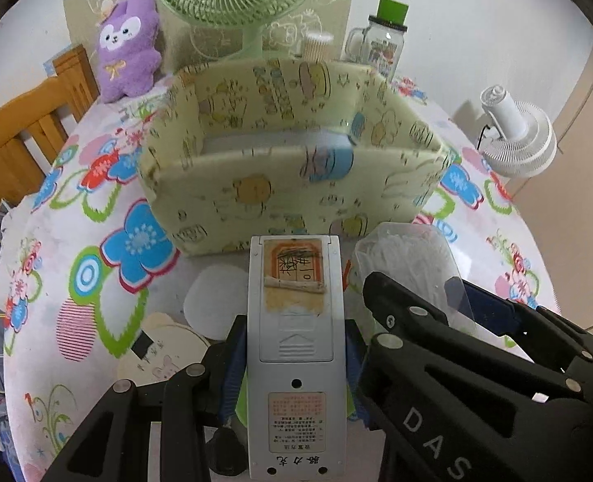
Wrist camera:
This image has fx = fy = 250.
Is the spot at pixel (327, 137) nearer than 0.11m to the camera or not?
no
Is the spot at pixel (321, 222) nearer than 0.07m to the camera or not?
no
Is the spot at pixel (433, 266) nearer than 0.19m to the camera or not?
yes
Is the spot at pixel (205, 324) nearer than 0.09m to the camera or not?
no
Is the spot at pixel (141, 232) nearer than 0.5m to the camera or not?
yes
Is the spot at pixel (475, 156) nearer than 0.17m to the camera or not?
no
